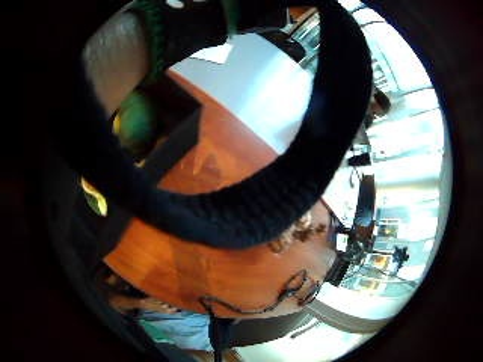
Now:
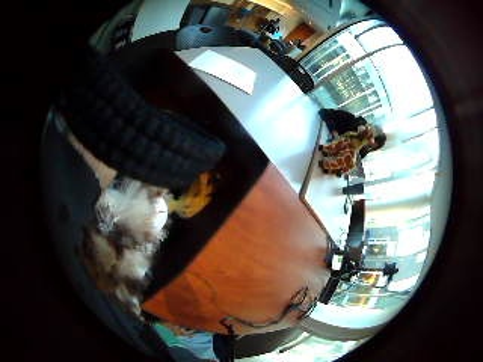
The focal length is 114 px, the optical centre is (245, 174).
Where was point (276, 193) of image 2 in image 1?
[255, 159]
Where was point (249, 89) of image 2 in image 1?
[222, 59]
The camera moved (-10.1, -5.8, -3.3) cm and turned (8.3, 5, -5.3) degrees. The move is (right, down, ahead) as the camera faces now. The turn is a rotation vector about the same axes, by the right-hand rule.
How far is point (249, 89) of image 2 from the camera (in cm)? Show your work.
Match in image 1: (222, 59)
Lens distortion: too large to triangulate
Estimated depth ≈ 40.7 cm
